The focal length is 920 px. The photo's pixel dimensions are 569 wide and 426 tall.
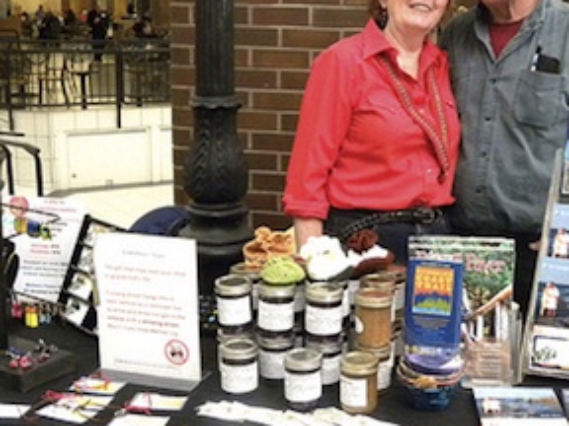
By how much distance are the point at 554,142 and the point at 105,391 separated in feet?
4.54

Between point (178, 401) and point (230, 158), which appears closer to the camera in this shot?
point (178, 401)

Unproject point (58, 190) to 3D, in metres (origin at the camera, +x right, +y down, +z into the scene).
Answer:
(-2.49, -0.25, 10.65)

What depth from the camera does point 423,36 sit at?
7.94 ft

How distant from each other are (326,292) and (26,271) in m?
0.90

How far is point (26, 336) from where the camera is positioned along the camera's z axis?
2442 mm

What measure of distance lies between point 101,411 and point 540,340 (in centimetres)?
100

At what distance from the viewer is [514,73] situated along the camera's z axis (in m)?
2.56

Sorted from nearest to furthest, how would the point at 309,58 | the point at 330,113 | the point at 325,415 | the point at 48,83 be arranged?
the point at 325,415
the point at 330,113
the point at 309,58
the point at 48,83

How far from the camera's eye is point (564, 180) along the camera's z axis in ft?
7.17

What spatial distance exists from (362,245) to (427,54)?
621 mm

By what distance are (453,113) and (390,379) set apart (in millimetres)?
857

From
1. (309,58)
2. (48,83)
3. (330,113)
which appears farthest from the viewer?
(48,83)

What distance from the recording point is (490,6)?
2596 millimetres

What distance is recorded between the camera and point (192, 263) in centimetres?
202

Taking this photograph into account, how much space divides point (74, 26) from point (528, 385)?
66.5 ft

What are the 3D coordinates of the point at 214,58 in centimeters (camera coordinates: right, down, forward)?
(-18, -41, 247)

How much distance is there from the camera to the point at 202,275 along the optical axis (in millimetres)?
2560

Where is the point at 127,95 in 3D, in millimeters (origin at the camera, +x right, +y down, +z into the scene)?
(-1838, -1390, 11283)

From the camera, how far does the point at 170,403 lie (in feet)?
6.73

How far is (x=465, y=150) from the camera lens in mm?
2607

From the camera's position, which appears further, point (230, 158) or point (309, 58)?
point (309, 58)

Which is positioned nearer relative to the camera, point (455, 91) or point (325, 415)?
point (325, 415)
